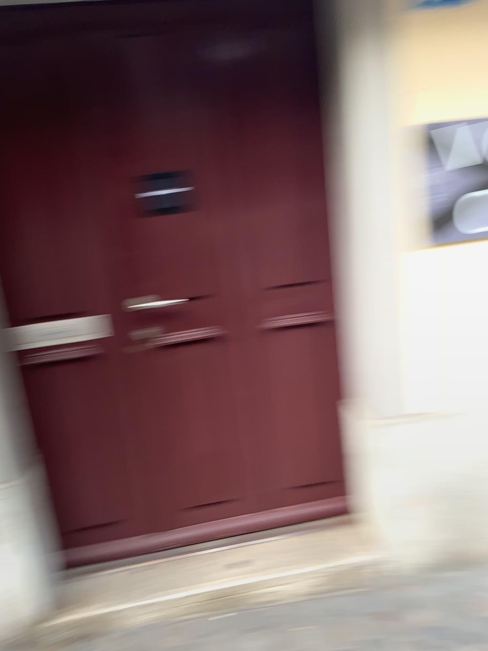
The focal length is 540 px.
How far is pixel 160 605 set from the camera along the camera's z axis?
74.2 inches

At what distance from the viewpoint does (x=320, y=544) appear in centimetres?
202

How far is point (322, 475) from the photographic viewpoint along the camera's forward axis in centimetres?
219

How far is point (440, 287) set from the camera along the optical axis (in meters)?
1.86

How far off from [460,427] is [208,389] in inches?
36.3

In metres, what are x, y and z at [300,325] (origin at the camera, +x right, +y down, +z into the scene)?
(0.21, 0.01, 2.03)

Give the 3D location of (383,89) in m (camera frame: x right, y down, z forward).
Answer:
(0.44, -0.74, 1.72)

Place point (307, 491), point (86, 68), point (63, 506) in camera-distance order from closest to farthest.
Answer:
point (86, 68) < point (63, 506) < point (307, 491)

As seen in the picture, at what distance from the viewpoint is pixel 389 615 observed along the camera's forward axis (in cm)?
187

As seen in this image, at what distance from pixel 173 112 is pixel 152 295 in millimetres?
617

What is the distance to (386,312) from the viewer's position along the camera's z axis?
1.85 m

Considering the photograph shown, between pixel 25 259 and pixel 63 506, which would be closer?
pixel 25 259

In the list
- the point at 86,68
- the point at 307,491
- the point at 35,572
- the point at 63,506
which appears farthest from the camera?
the point at 307,491

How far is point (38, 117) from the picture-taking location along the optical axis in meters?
1.73

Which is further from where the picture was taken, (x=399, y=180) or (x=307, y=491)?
(x=307, y=491)

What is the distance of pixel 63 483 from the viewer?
1.99 m

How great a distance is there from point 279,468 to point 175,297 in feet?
2.61

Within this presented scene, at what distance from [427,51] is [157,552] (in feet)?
6.53

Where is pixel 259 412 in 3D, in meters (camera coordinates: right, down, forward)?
(0.05, 0.34, 2.08)

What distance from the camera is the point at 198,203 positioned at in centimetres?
188

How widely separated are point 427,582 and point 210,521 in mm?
836

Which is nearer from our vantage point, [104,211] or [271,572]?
[104,211]

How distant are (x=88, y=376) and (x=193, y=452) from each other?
49 centimetres
